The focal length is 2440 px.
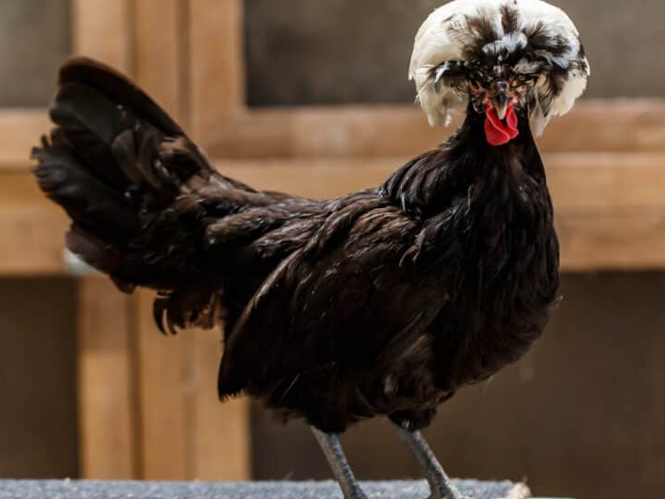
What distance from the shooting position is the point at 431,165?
251 cm

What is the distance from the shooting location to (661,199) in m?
4.33

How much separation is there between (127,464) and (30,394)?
28 centimetres

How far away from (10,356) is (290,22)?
827 mm

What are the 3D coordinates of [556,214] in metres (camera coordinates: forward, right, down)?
(4.35, 0.40, -0.06)

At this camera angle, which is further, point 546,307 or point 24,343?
point 24,343

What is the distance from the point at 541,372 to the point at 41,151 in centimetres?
171

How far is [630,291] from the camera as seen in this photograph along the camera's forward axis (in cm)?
448

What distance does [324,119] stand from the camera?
174 inches

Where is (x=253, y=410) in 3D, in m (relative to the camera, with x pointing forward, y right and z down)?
(4.55, -0.15, 0.30)

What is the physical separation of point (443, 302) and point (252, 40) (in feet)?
7.08

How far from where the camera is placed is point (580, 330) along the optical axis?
4508 mm

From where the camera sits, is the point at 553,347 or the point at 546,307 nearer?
the point at 546,307

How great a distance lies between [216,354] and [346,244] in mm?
1941

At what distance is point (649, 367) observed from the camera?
4510mm

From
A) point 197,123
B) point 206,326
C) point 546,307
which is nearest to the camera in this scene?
point 546,307

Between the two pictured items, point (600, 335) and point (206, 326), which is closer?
point (206, 326)

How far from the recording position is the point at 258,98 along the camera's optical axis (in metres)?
4.51

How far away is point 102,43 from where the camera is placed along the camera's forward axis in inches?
174

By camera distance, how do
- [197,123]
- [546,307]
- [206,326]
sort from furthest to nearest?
[197,123], [206,326], [546,307]

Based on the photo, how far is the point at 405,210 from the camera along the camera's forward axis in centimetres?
251

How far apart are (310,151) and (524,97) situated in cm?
202

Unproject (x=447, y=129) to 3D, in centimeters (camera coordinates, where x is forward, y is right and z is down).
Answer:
(434, 20, -21)
